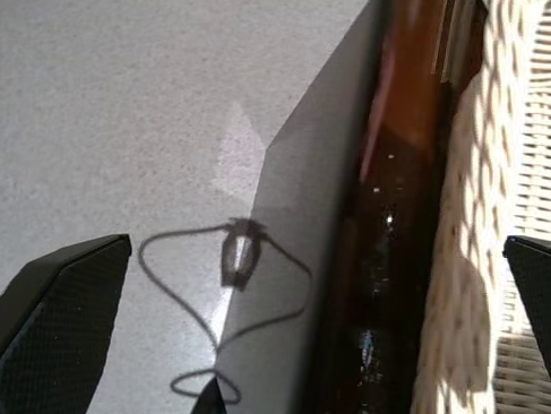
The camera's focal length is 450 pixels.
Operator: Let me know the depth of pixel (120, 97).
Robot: Approximately 553mm.
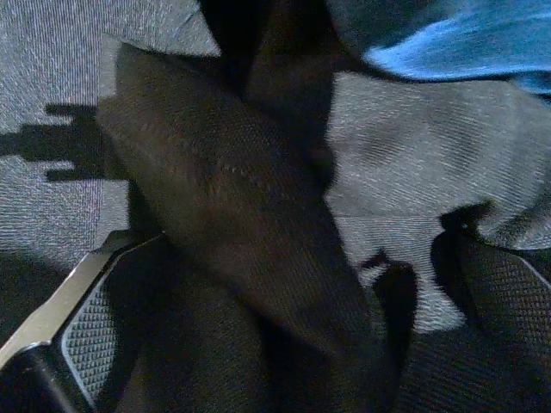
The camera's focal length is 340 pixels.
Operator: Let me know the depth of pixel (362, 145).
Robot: Approximately 99mm.
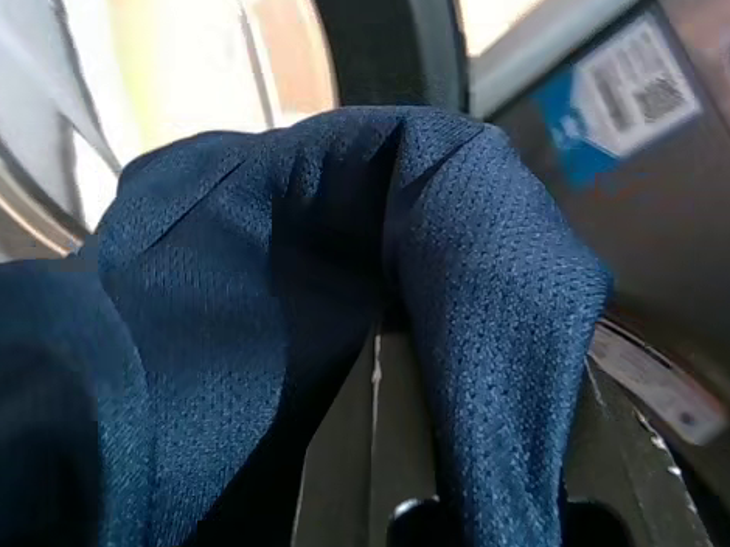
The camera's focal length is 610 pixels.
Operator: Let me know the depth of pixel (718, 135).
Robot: Approximately 250mm.
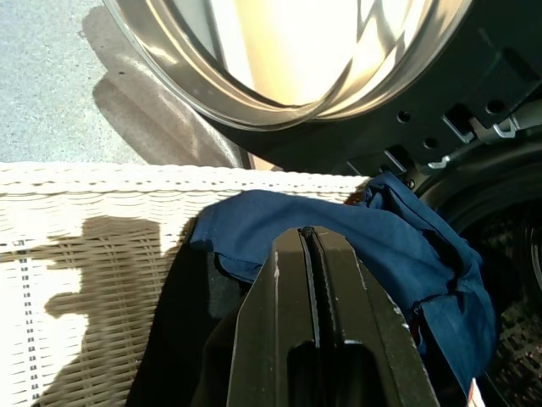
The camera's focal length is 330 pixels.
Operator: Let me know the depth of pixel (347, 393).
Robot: Approximately 70mm.
